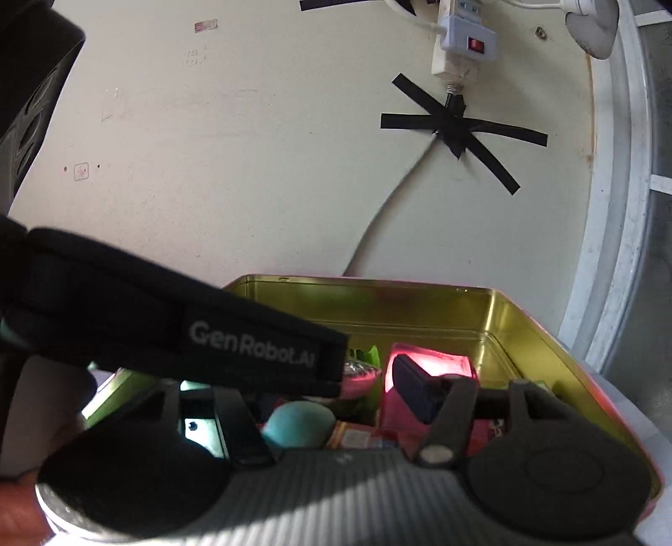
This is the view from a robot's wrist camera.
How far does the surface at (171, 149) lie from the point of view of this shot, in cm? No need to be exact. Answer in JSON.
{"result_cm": 30}

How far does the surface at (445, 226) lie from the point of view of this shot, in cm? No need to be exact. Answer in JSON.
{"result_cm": 36}

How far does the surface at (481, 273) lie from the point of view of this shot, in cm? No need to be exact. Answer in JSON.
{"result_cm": 38}

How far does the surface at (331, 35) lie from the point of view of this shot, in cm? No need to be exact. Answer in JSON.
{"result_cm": 27}

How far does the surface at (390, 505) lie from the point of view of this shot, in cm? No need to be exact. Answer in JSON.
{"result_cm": 4}

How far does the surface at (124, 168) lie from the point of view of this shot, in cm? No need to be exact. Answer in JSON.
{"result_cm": 30}

